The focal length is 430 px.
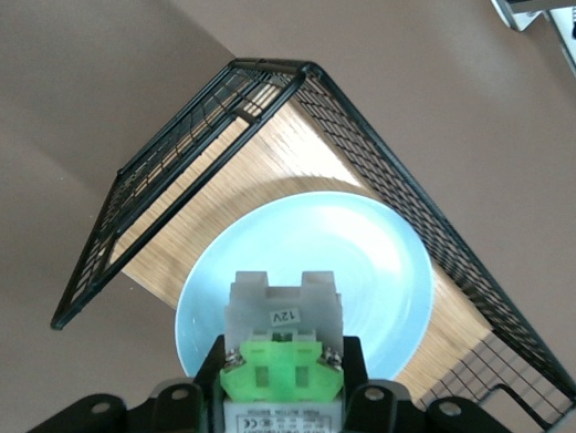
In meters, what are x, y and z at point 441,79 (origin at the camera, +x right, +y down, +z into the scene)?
(0.165, -0.147, 0.448)

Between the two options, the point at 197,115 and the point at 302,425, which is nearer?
the point at 302,425

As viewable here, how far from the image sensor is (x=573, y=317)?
61.9 cm

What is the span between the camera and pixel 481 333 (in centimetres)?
36.9

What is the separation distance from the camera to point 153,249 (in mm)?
271

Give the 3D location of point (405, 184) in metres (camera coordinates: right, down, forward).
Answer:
(0.055, -0.015, 0.198)

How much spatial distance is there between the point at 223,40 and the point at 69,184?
0.633ft

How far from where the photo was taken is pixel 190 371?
282 mm

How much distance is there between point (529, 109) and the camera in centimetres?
48.4

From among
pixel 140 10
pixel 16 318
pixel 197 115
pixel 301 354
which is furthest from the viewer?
pixel 16 318

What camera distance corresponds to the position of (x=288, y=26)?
398 mm

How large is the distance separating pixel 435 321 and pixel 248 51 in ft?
0.96

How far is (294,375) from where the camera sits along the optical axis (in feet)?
0.41

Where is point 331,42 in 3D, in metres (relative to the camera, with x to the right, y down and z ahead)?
(0.042, -0.168, 0.411)

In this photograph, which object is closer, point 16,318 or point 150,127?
point 150,127

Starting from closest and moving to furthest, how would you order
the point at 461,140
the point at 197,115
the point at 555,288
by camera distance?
the point at 197,115, the point at 461,140, the point at 555,288

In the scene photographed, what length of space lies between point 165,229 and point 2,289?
255mm

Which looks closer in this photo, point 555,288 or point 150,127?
point 150,127

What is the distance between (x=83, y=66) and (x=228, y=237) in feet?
0.75

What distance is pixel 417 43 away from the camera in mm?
430

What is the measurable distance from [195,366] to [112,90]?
25.0cm

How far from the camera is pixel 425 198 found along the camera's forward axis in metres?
0.20
